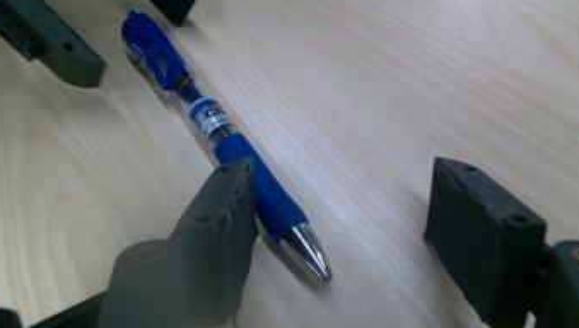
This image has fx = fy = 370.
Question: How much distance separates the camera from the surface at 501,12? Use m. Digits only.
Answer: 0.152

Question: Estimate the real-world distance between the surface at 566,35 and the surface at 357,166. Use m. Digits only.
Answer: 0.103

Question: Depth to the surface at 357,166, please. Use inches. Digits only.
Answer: 4.8

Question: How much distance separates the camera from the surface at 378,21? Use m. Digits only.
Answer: 0.158

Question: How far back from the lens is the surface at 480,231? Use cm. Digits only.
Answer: 7.0

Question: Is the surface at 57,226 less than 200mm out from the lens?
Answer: Yes.

